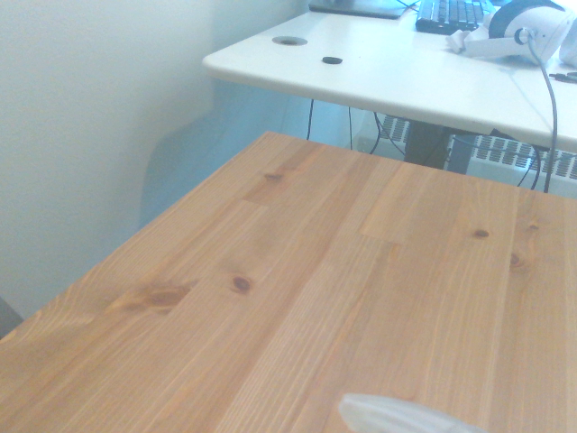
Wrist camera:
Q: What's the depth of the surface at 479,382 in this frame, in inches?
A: 14.7 inches
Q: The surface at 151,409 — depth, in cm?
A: 33.1 centimetres
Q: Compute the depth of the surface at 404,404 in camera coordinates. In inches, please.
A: 13.9 inches
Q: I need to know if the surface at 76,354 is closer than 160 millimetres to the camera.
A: no
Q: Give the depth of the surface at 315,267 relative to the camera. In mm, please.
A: 472 millimetres
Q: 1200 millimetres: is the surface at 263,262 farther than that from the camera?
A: no
